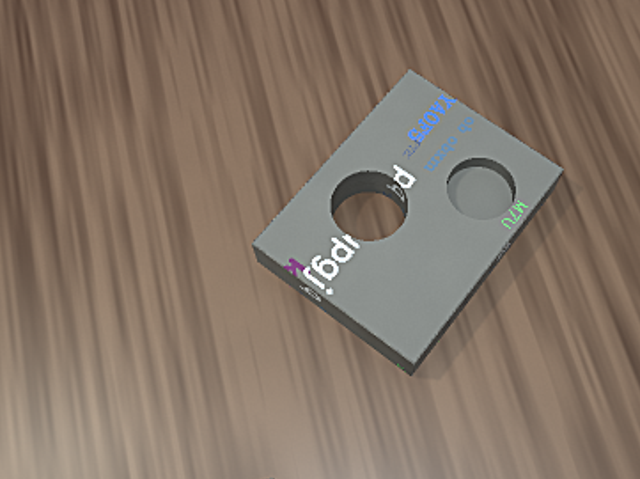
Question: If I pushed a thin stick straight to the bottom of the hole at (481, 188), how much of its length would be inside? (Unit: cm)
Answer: about 0.6 centimetres

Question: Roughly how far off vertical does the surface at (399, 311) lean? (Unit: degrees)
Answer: about 90 deg

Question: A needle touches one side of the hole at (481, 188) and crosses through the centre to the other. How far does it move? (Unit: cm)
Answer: about 2.3 centimetres

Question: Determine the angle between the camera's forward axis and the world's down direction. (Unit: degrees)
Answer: about 23 deg

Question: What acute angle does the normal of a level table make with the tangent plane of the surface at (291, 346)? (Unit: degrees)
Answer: about 90 deg

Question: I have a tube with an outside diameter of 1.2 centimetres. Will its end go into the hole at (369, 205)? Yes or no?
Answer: yes

